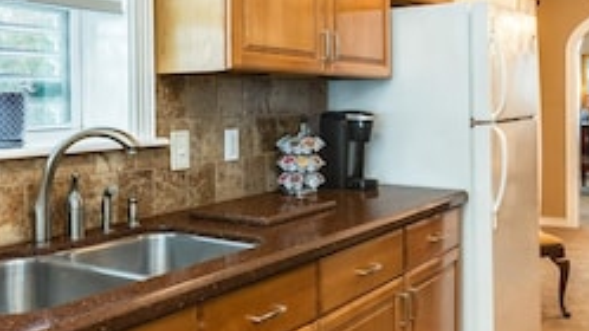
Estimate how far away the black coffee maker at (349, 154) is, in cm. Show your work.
Opposite edges: (346, 110), (346, 188)
Physical span ≈ 32.7 cm
Span in the image = 188 − 110 = 78 px
Focal length ≈ 690 px
Depth = focal length × physical span / span in the image = 690 × 32.7 / 78 = 289.3 cm
